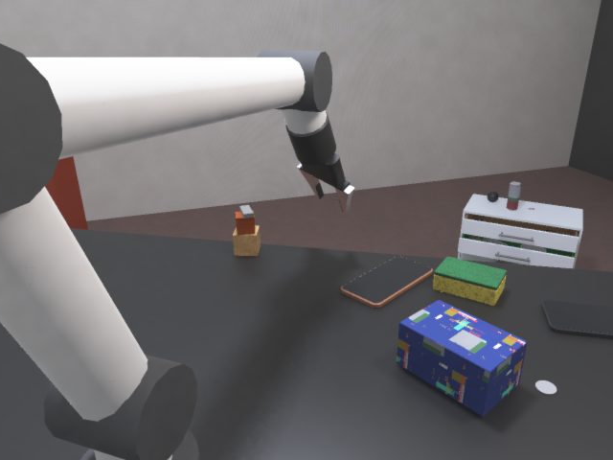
The block near 244,224 vs point 56,60: is the first one farther from the camera?
yes
The phone near 386,282 vs point 65,430: is the first one farther from the camera?
yes
Point 310,298 vs the box near 461,356: is the first one farther from the camera?
yes
Point 511,258 vs point 15,449: is the first one farther from the camera?
yes
